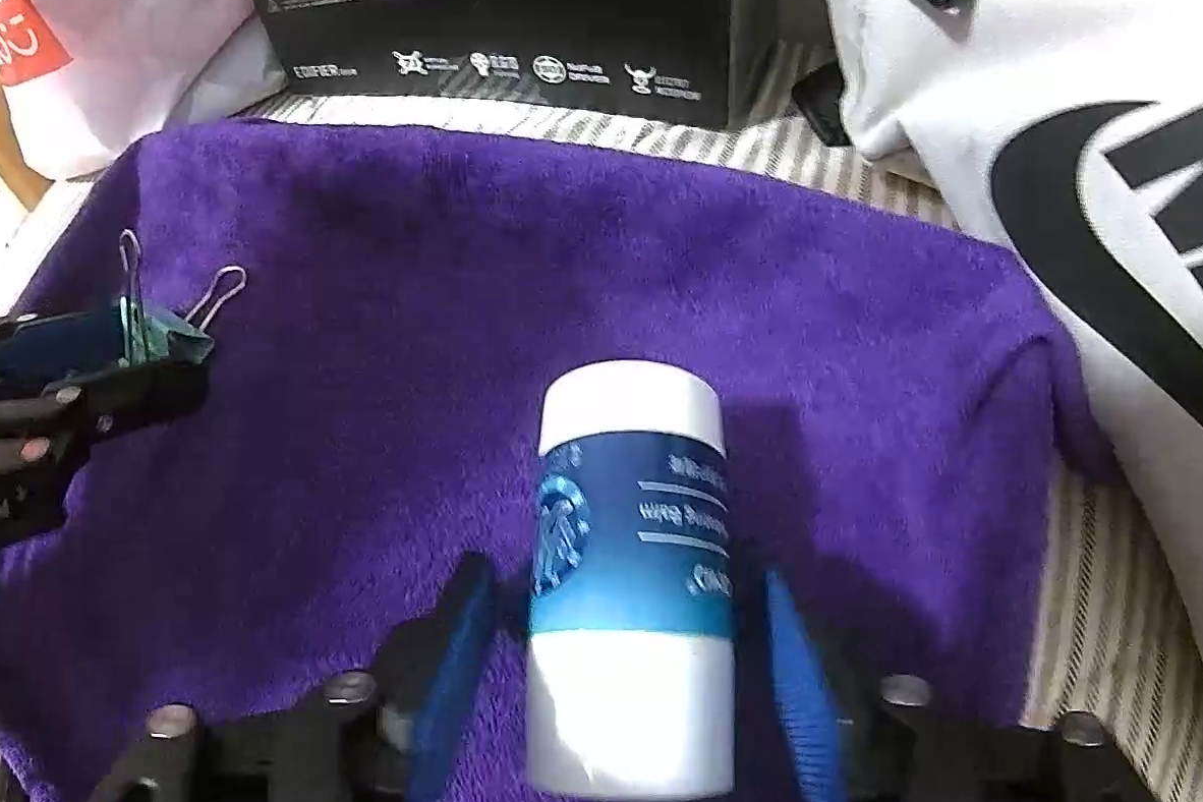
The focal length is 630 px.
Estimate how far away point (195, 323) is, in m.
0.173
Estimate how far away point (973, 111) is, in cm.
11.2
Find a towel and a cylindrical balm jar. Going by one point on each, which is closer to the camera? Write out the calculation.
Towel: at (896, 375), depth ≈ 13.2 cm
Cylindrical balm jar: at (629, 665), depth ≈ 8.8 cm
Compare the depths: 8.8 < 13.2
Answer: cylindrical balm jar
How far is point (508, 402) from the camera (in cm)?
15.0
